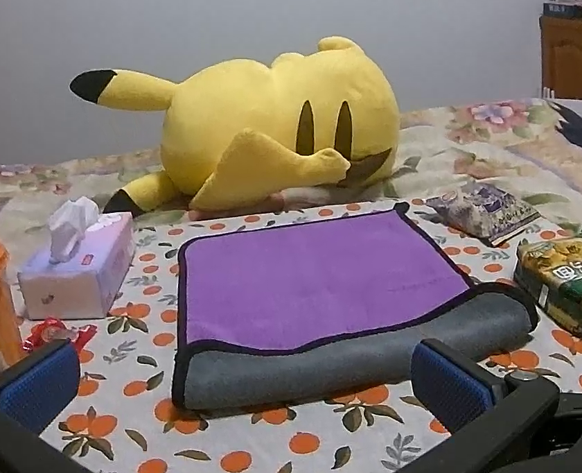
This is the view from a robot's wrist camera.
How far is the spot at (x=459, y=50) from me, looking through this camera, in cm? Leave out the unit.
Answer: 188
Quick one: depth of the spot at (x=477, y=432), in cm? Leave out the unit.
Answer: 8
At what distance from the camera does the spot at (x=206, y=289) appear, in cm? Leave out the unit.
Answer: 54
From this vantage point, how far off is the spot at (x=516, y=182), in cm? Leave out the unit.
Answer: 80
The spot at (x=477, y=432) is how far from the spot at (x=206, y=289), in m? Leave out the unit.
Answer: 0.48
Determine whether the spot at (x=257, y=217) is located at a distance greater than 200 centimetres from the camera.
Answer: Nope
